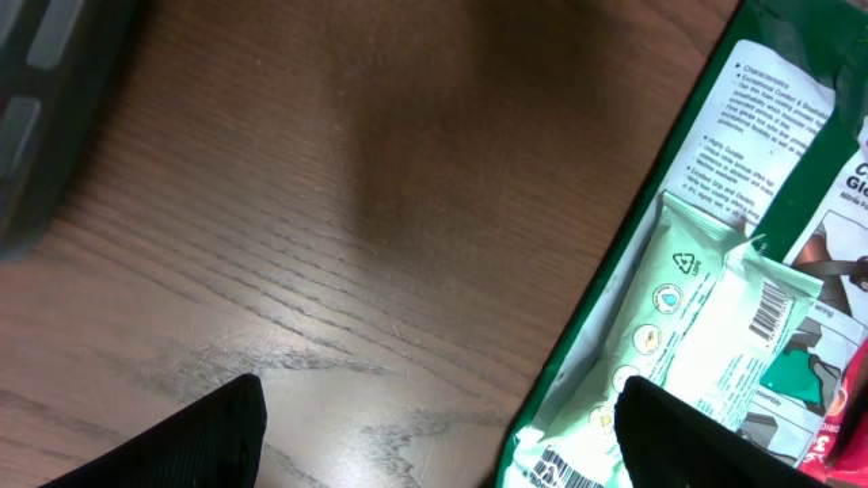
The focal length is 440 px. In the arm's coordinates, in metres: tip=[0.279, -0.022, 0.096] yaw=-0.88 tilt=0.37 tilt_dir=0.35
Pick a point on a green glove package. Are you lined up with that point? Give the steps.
Green glove package: pixel (761, 170)
Spot straight below the gripper: (404, 294)
Offset right in the image: about 0.159 m
Offset up in the image: about 0.058 m
Image right, in the arm's axes = (cos(yaw), sin(yaw)) = (cos(-0.88), sin(-0.88)) = (0.637, -0.771)
Image up, in the arm's axes = (-sin(yaw), cos(yaw)) = (0.771, 0.637)
Move = offset right * image right + offset up * image up = 0.159 * (0.637, -0.771) + 0.058 * (0.771, 0.637) = (0.146, -0.086) m
New position = tip + move = (0.279, -0.022) + (0.146, -0.086) = (0.425, -0.108) m
Length of the move = sqrt(0.146^2 + (-0.086)^2) = 0.169 m
Lined up (within 0.02 m)? 0.169 >= 0.02, so no
